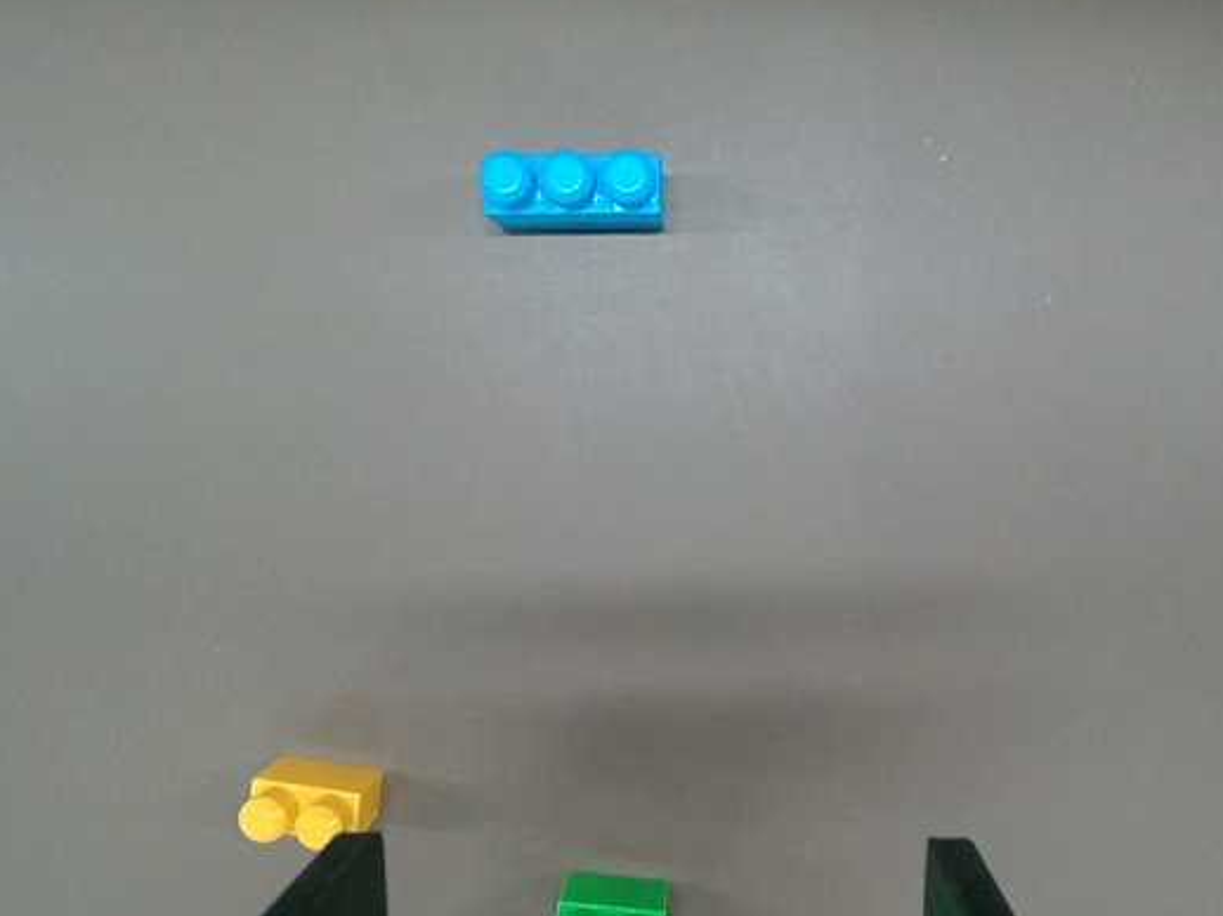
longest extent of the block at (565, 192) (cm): 9.2
